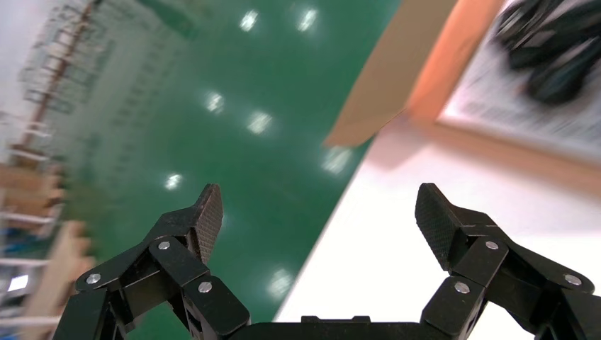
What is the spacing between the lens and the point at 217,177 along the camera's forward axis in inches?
21.35

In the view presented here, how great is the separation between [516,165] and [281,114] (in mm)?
313

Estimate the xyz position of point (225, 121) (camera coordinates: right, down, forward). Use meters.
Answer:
(-0.141, -0.098, 0.575)

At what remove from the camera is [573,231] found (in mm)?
228

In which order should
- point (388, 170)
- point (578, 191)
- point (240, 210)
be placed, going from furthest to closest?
1. point (240, 210)
2. point (388, 170)
3. point (578, 191)

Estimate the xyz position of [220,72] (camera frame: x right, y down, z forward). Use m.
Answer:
(-0.167, -0.210, 0.637)

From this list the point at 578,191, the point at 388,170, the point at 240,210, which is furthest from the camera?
the point at 240,210

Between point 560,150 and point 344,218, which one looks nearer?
point 560,150

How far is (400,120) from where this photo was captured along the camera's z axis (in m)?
0.344

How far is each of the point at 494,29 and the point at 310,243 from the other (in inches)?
11.62

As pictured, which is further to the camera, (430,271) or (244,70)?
(244,70)

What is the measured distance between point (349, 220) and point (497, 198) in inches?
5.69

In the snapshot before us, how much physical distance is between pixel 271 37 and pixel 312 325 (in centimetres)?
55.7

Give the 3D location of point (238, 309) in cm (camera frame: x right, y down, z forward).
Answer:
(-1.6, 3.5, 7.8)

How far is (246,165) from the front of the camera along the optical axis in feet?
1.623

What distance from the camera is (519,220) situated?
0.250 meters

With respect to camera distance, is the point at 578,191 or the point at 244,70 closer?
the point at 578,191

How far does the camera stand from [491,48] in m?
0.296

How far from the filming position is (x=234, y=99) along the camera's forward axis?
573mm

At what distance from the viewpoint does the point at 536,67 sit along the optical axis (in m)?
0.260

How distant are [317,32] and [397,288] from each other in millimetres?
381

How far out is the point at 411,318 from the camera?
0.278m

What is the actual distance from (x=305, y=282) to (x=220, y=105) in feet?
1.304
